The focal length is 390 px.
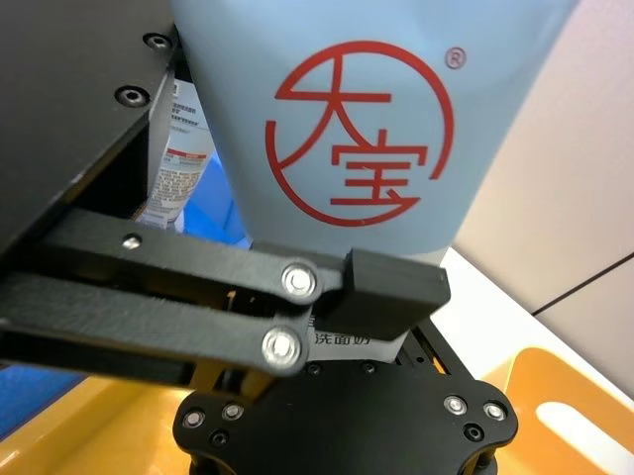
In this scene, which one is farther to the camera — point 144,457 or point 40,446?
point 144,457

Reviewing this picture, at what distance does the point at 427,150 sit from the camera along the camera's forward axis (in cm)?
8.9

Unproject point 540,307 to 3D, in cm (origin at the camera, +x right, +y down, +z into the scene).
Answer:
(24.7, 7.9, 43.1)

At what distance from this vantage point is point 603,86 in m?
0.303

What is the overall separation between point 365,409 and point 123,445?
19.6 centimetres

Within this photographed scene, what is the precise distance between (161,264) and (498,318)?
0.409 m

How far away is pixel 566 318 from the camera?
1.370 ft

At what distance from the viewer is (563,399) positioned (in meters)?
0.263

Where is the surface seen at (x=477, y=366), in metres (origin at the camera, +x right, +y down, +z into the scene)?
(0.148, 0.122, 0.361)

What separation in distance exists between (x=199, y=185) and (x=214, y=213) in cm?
2.9

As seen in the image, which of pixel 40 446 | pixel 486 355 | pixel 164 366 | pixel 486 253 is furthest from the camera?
pixel 486 253

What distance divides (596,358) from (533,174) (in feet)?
0.724

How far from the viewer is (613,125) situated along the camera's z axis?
310 millimetres

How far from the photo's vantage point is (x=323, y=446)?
0.099m

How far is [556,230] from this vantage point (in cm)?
37.9

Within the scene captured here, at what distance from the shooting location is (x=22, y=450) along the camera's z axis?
0.536 ft

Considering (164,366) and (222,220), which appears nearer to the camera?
(164,366)

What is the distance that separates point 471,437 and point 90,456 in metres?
0.224

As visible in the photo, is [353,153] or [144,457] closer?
[353,153]

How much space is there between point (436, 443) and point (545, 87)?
0.334 m

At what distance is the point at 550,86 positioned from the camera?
0.325 m

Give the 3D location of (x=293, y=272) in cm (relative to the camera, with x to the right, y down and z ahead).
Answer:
(-0.5, 0.8, 8.1)

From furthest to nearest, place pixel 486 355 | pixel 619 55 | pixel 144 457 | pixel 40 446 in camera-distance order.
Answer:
pixel 486 355, pixel 619 55, pixel 144 457, pixel 40 446
